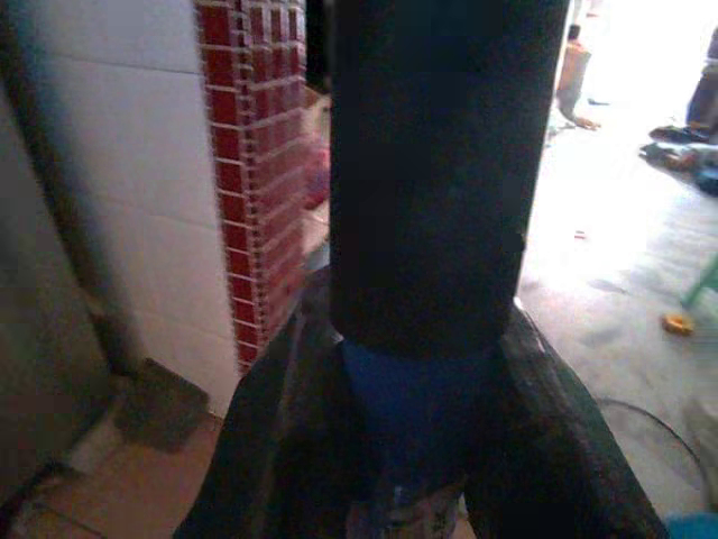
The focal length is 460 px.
Query: Out of point [183, 80] and point [499, 365], which is closer in? Answer in a sentence.
Result: Of point [183, 80] and point [499, 365], the camera is closer to point [499, 365].
Query: Out of point [162, 164] and point [182, 343], which is closer in? Answer in a sentence.
Result: Of point [162, 164] and point [182, 343], the camera is closer to point [162, 164].
Query: Out of point [214, 372] and point [146, 181], which is closer in? Answer in a sentence.
Result: Of point [214, 372] and point [146, 181], the camera is closer to point [146, 181].
Query: How far away from the viewer does point [132, 313] sit (cm)? Answer in a sentence.
Result: The photo places point [132, 313] at a depth of 97 cm.
Query: how far is point [183, 80] from point [214, 372] in real life
Answer in cm. Answer in a sentence.
Result: The actual distance between point [214, 372] and point [183, 80] is close to 57 cm.
Query: Work out how far point [146, 181] is from point [499, 365]. Answer in cm. Answer in a sentence.
Result: The distance from point [146, 181] to point [499, 365] is 80 cm.
Query: Work out how far point [182, 343] is from point [132, 313]. Answer in cm. Answer in a sentence.
Result: The estimated distance from point [132, 313] to point [182, 343] is 13 cm.
